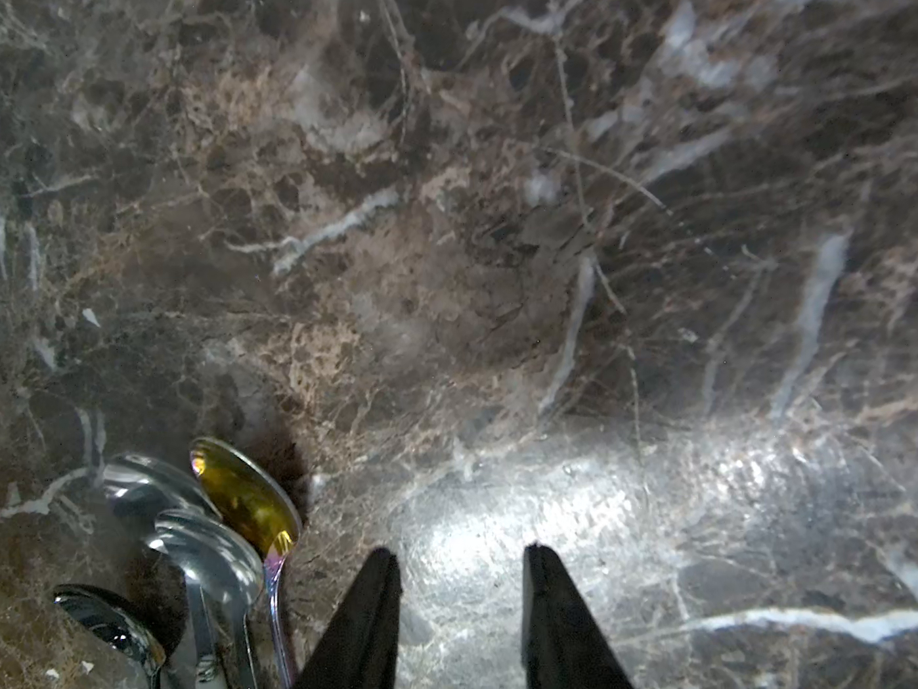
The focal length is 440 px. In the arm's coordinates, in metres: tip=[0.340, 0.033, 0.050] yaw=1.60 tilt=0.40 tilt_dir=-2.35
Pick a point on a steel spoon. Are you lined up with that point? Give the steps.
Steel spoon: at (232, 567)
Going straight down, the gripper lands at: (496, 469)
Offset right in the picture ~ -0.091 m
Offset up in the picture ~ -0.044 m
Picture right, in the arm's axes = (cos(yaw), sin(yaw)) = (cos(1.60), sin(1.60)) = (-0.029, 1.000)
Picture up, in the arm's axes = (-sin(yaw), cos(yaw)) = (-1.000, -0.029)
Move = offset right * picture right + offset up * picture up = -0.091 * (-0.029, 1.000) + (-0.044) * (-1.000, -0.029) = (0.047, -0.090) m
Target = tip + move = (0.340, 0.033) + (0.047, -0.090) = (0.387, -0.057) m
Distance to move = sqrt(0.047**2 + (-0.090)**2) = 0.102 m
Lined up (within 0.02 m)? 0.102 >= 0.02, so no
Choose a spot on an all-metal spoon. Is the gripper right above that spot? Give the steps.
All-metal spoon: at (249, 499)
Going straight down, the gripper lands at: (496, 469)
Offset right in the picture ~ -0.084 m
Offset up in the picture ~ -0.019 m
Picture right, in the arm's axes = (cos(yaw), sin(yaw)) = (cos(1.60), sin(1.60)) = (-0.029, 1.000)
Picture up, in the arm's axes = (-sin(yaw), cos(yaw)) = (-1.000, -0.029)
Move = offset right * picture right + offset up * picture up = -0.084 * (-0.029, 1.000) + (-0.019) * (-1.000, -0.029) = (0.021, -0.083) m
Target = tip + move = (0.340, 0.033) + (0.021, -0.083) = (0.361, -0.050) m
Distance to move = sqrt(0.021**2 + (-0.083)**2) = 0.086 m
Lined up (within 0.02 m)? 0.086 >= 0.02, so no
